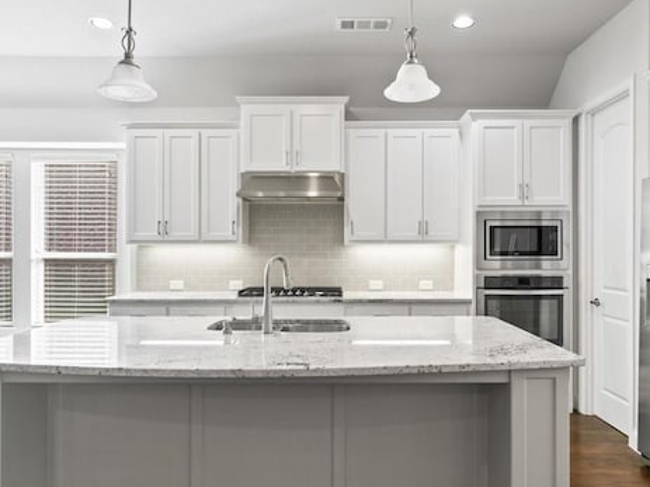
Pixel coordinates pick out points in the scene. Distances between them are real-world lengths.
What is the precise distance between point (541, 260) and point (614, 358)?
2.92ft

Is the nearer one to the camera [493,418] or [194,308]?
[493,418]

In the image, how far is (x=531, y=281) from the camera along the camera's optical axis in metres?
4.51

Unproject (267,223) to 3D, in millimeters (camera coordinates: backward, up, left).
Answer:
(-5249, 175, 509)

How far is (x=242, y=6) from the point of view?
3.94 metres

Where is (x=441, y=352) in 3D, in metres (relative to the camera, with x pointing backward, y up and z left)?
(-2.09, -0.39, -0.42)

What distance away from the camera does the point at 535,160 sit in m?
4.51

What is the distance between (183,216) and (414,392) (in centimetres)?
307

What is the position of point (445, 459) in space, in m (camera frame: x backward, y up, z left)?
(-2.39, -0.89, -0.50)

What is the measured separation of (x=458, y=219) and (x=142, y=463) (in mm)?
3230

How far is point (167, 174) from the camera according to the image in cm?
490

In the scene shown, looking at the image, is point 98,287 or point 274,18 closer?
point 274,18

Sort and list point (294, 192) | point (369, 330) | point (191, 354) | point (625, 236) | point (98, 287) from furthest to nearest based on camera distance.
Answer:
point (98, 287) → point (294, 192) → point (625, 236) → point (369, 330) → point (191, 354)

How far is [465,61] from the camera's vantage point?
4882mm

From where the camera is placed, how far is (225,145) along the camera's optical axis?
4.90m

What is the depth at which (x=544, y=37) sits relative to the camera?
4.44 metres

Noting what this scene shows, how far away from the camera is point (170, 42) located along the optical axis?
4.63m

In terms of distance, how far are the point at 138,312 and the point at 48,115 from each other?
6.65ft

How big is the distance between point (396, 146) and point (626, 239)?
189 centimetres

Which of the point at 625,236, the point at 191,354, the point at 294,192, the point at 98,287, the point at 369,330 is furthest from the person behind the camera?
the point at 98,287

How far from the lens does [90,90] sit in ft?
16.9

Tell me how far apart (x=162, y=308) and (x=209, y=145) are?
4.53 ft
